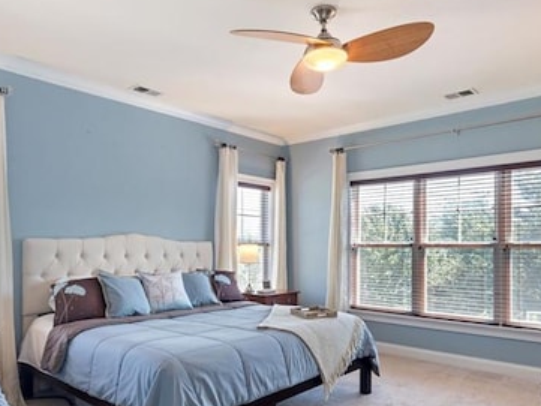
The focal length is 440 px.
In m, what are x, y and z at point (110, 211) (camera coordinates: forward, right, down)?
(4.41, -1.58, 0.11)

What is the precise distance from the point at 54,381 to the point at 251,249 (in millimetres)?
2669

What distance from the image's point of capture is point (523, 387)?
3840 millimetres

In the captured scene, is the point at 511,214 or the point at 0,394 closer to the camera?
the point at 0,394

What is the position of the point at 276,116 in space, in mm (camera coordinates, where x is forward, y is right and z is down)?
(5316, 76, -996)

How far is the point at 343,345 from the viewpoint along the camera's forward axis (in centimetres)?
337

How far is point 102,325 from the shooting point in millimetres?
3165

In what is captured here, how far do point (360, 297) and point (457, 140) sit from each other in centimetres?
220

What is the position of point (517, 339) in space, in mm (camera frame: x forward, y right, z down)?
(4188, 2446, 1353)

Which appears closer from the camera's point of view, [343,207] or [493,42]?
[493,42]

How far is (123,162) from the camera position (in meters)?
4.57

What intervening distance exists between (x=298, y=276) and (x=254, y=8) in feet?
13.0

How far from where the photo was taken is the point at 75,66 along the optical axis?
396 cm

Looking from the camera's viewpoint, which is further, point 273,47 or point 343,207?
point 343,207

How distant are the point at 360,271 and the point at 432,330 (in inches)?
45.5

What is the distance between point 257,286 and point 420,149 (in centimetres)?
272

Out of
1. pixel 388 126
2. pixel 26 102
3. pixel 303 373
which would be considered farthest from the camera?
pixel 388 126

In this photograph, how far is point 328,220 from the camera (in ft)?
19.1

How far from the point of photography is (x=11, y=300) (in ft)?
11.5

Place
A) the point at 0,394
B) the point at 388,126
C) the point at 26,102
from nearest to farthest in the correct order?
1. the point at 0,394
2. the point at 26,102
3. the point at 388,126

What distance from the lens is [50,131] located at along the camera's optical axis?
403 cm

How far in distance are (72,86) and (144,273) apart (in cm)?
184

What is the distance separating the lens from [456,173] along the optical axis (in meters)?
4.79
